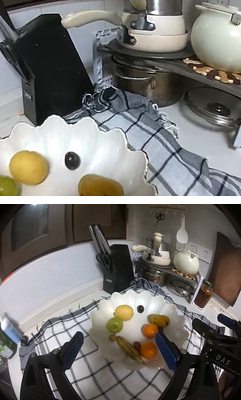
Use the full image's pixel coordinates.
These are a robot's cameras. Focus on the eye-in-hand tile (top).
The vector from the knife block at <52, 62> to the point at <71, 74> has a length of 0.057 m.
From the lens, the knife block at <52, 62> is about 0.412 m away.
The distance of the point at <194, 149> from the point at <146, 102> is about 0.152 m.
From the look of it, the point at <110, 46> is 0.527 m from the camera.
